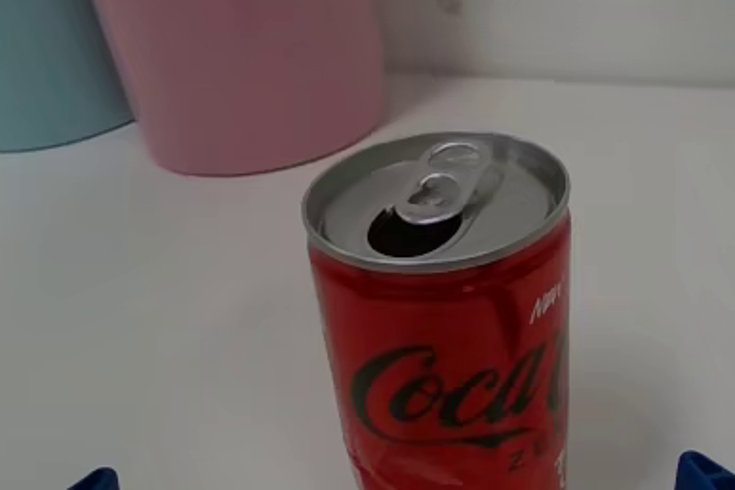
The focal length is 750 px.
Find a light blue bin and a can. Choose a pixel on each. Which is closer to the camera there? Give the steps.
Light blue bin: at (21, 39), depth: about 42.9 cm
Can: at (444, 300), depth: about 13.0 cm
Depths: 13.0 < 42.9
Closer to the camera: can
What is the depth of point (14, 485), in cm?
23.4
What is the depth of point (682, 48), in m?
0.426
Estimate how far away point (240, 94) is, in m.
0.377
